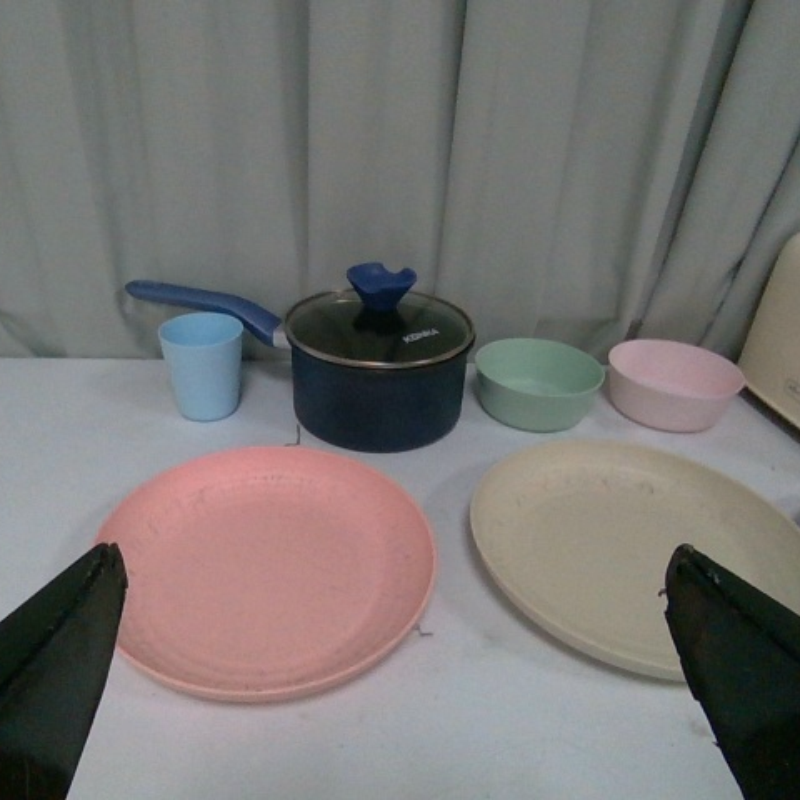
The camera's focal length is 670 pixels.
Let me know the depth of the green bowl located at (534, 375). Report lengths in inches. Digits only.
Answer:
26.6
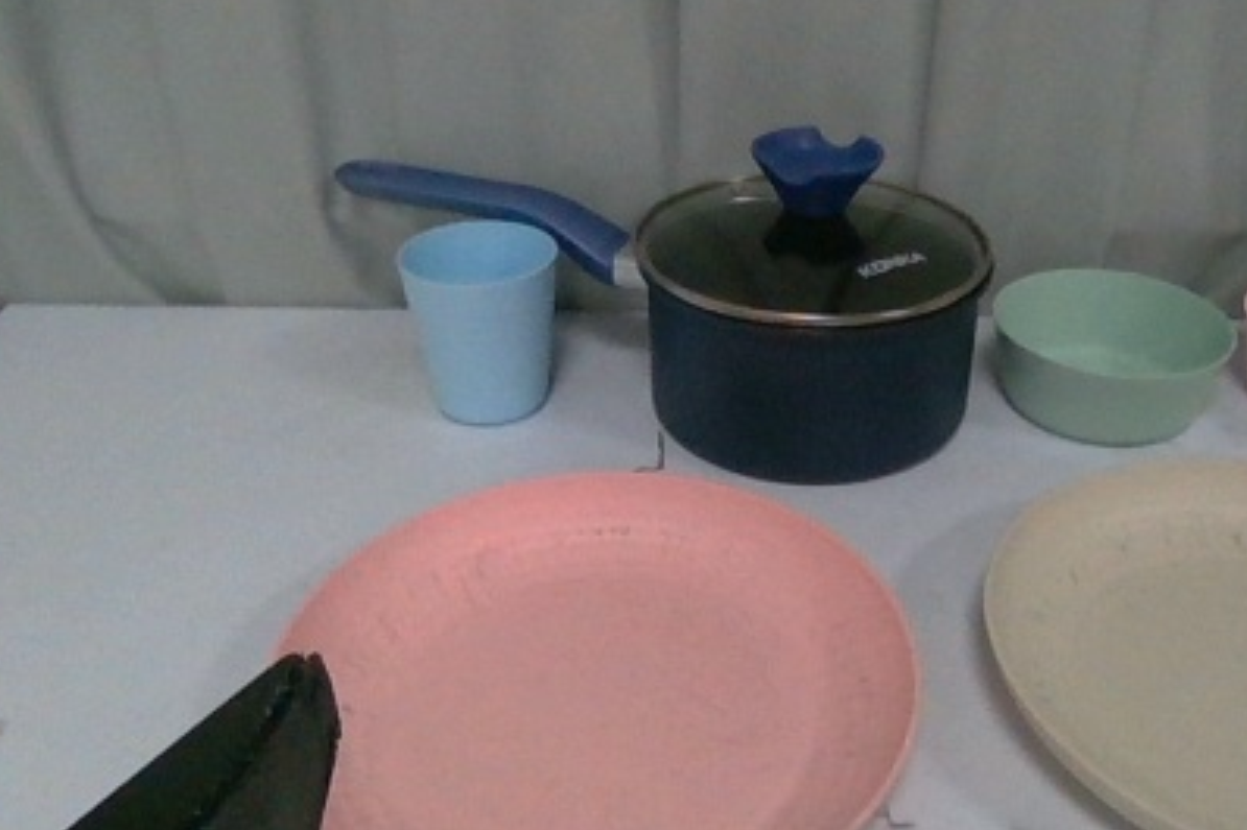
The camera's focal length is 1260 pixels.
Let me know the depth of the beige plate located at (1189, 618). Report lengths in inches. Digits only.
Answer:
19.3
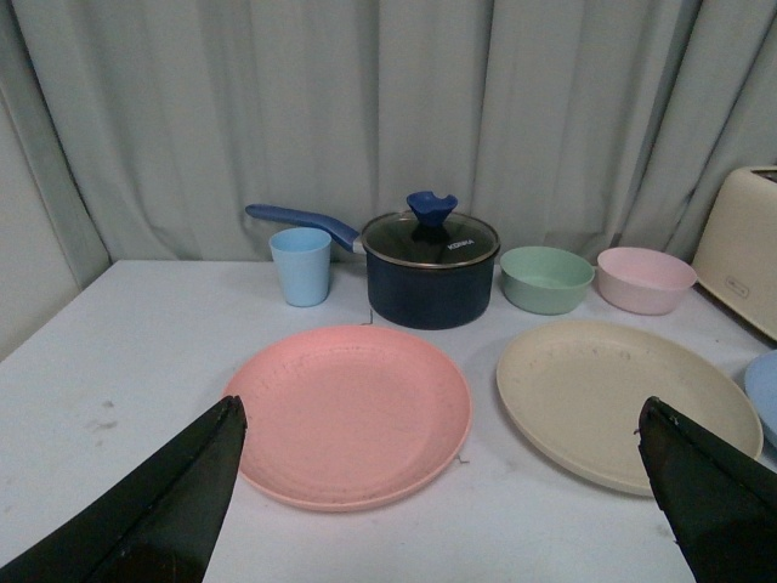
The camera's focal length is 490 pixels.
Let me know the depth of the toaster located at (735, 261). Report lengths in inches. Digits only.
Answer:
23.5
